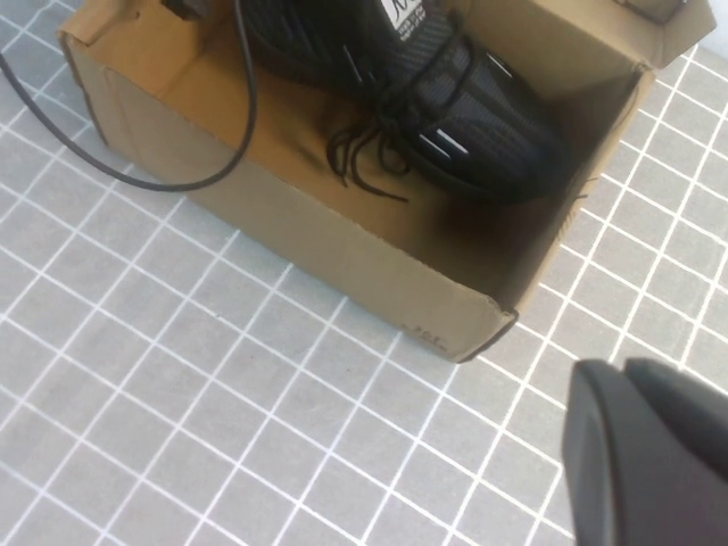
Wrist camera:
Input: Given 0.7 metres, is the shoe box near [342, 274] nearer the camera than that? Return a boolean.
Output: True
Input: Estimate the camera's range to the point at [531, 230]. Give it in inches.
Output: About 21.6 inches.
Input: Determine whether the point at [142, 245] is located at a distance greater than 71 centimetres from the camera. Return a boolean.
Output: False
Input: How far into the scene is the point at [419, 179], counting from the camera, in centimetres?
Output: About 55.3 centimetres.
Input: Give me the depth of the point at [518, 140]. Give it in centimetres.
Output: About 48.6 centimetres.
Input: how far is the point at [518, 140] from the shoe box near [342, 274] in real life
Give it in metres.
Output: About 0.156 metres.
